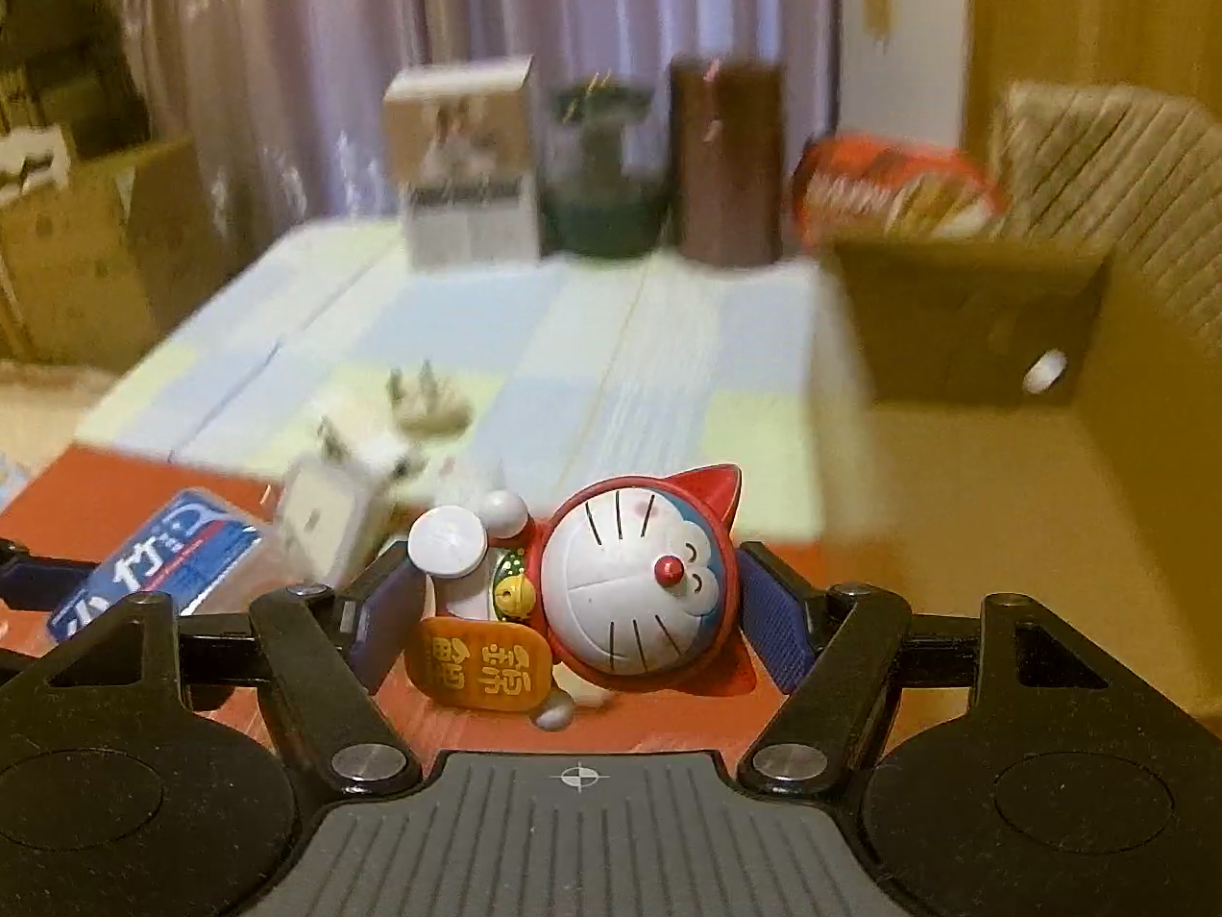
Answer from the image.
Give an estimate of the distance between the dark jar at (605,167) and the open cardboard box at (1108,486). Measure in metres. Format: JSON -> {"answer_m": 0.505}
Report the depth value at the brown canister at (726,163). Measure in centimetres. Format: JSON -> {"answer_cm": 62.1}
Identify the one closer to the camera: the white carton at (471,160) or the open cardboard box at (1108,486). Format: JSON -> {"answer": "open cardboard box"}
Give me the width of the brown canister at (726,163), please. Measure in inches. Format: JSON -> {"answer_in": 4.2}
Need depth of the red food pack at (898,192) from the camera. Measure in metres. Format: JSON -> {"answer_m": 0.593}
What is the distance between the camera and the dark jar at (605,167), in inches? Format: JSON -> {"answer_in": 25.8}
